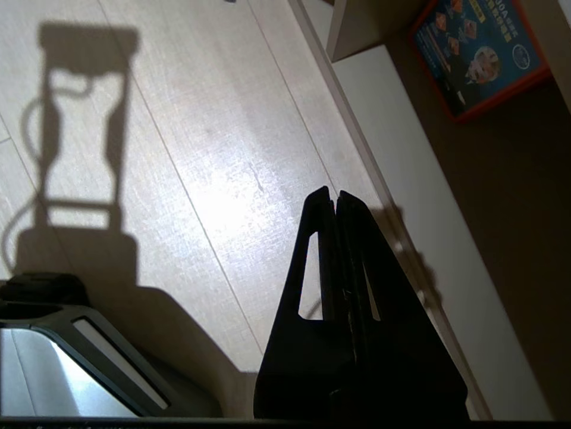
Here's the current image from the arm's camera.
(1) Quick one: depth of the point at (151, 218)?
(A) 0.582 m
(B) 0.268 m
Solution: A
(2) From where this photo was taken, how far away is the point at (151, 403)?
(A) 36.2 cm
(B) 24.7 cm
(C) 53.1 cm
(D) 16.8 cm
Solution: A
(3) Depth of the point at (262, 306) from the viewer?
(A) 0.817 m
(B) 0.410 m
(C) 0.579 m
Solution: C
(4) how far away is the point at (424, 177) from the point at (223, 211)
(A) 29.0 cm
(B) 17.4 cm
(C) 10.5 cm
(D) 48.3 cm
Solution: A
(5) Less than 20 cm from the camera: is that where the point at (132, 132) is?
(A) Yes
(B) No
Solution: B
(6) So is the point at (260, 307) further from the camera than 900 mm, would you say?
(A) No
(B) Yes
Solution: A
